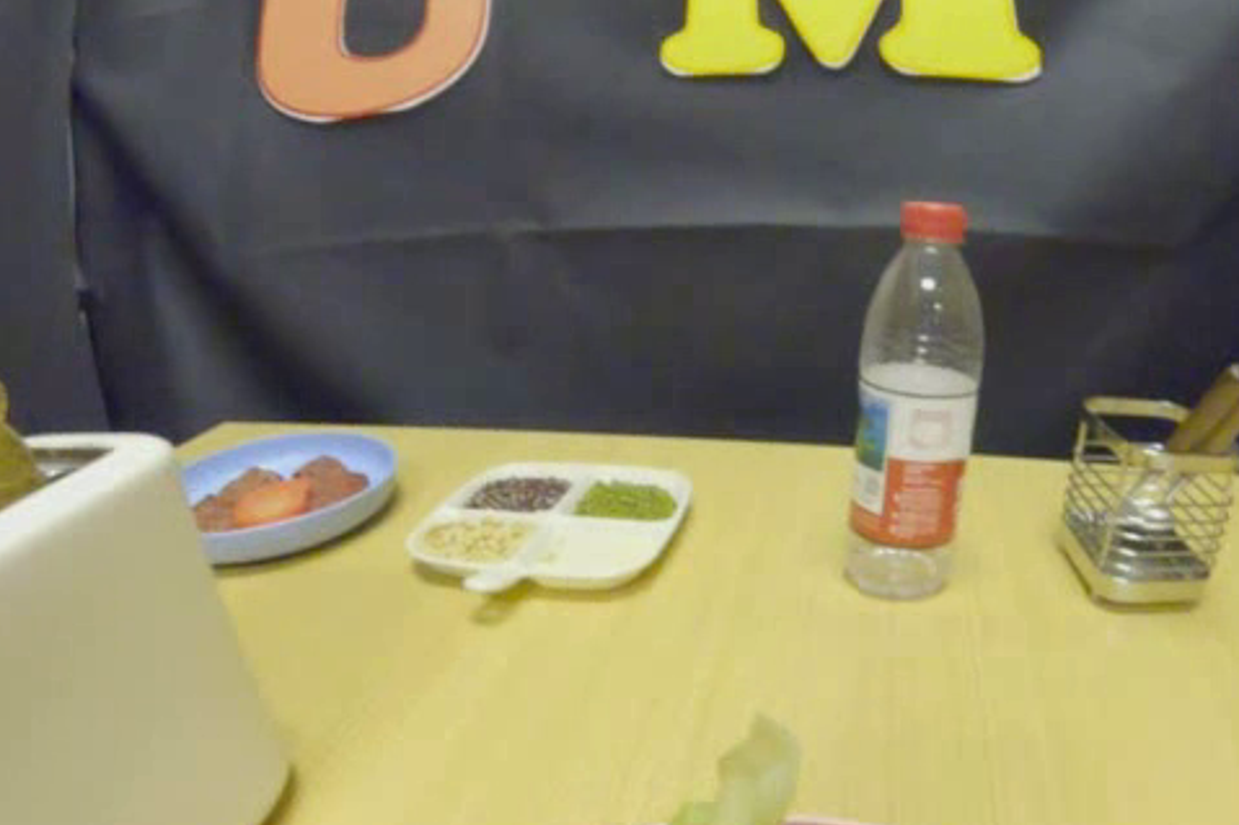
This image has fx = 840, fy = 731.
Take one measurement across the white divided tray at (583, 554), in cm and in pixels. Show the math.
Real size ≈ 16.9 cm
Edge pixels: (417, 526), (678, 526)
Size in the image = 678 - 417 = 261 px
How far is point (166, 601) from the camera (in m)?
0.22
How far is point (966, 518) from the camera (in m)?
0.55
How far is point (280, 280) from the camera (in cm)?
76.4
